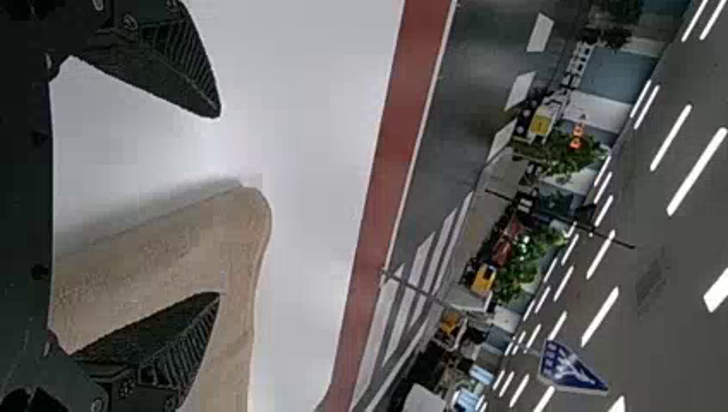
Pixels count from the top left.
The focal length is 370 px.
the spot at pixel x=655, y=107 further than 4.2 metres from cam
Answer yes or no.
Answer: Yes.
please estimate depth for the spot at pixel x=318, y=151
Answer: 0.41 metres.
Which one is farther, camera-wise: the spot at pixel x=273, y=28 or the spot at pixel x=431, y=239?
Answer: The spot at pixel x=431, y=239.
Need to know the nearer one: the spot at pixel x=538, y=124 or the spot at pixel x=452, y=351.
Answer: The spot at pixel x=538, y=124.
